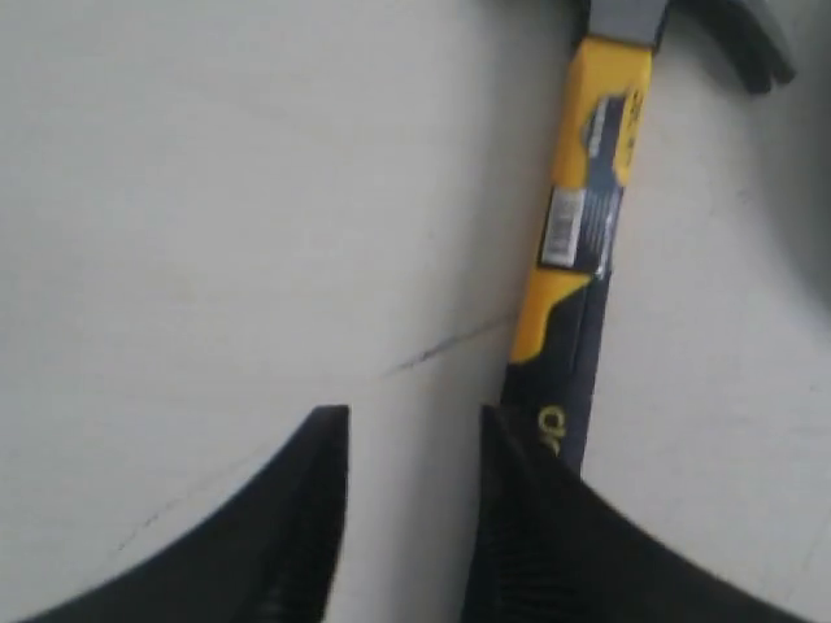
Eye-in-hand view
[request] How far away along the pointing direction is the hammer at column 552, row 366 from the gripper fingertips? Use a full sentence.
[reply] Along the gripper's pointing direction, the hammer at column 552, row 366 lies ahead of the fingertips by 7.3 cm.
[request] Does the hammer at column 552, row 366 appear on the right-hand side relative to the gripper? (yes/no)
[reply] yes
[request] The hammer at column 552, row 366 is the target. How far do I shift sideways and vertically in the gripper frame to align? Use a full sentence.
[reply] Aligning the claw with the hammer at column 552, row 366 in the gripper's frame takes 4.1 cm right and 2.1 cm down.
